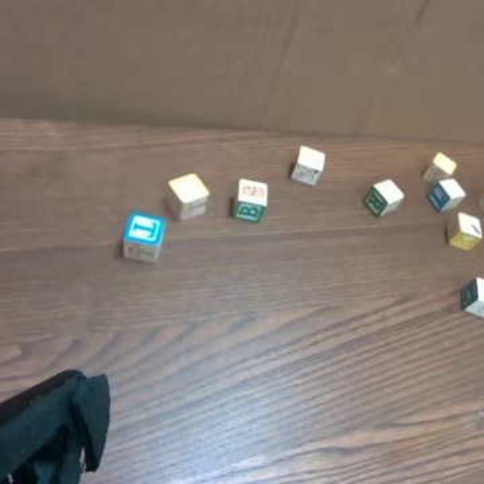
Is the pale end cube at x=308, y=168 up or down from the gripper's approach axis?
Down.

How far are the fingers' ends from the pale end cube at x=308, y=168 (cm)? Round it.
Roughly 43 centimeters.

